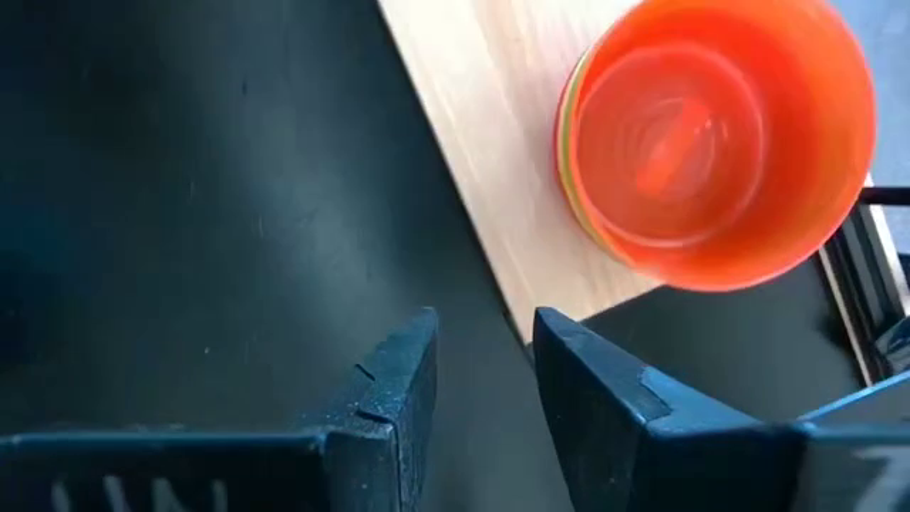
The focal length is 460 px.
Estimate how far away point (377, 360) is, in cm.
7.8
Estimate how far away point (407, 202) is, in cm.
29.1
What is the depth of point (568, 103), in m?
0.188
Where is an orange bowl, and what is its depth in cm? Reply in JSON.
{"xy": [711, 135], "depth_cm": 22.3}
